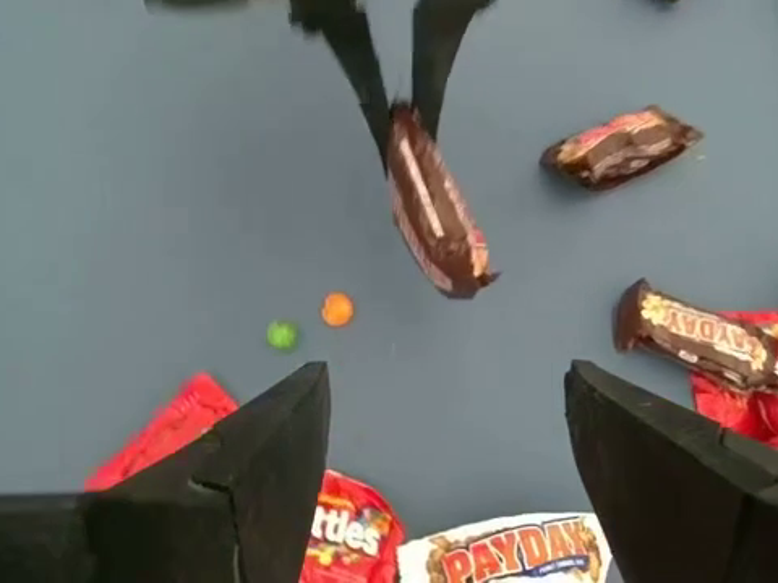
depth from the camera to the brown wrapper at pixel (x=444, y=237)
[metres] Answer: 0.20m, roughly.
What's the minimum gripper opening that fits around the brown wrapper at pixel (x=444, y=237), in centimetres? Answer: Somewhere near 3cm.
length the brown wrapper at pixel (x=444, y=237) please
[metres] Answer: It measures roughly 0.08m.
